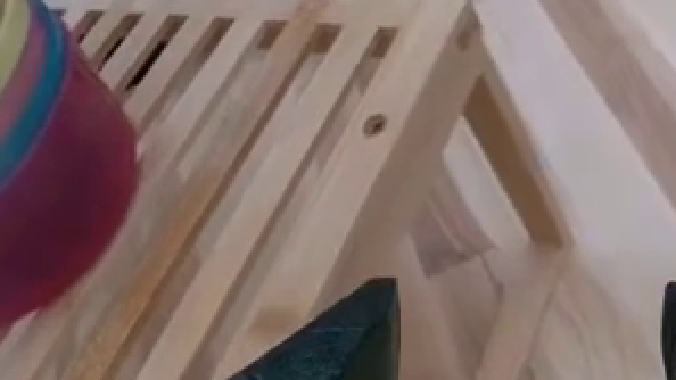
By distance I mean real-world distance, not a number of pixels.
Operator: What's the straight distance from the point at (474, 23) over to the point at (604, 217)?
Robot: 16.7 cm
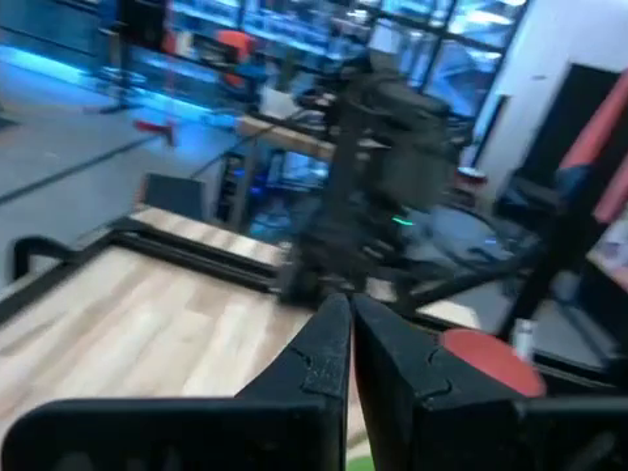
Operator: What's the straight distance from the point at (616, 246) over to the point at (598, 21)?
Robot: 260.7 cm
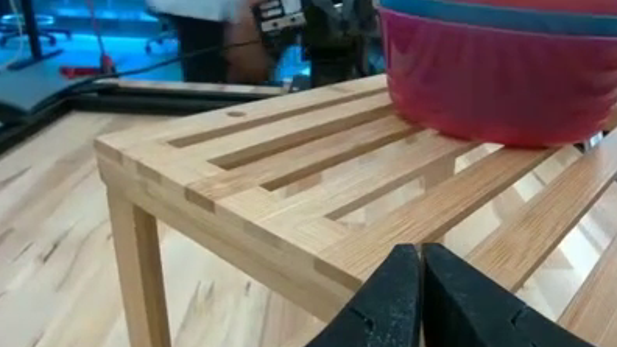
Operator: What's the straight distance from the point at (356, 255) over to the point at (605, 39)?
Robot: 11.7 cm
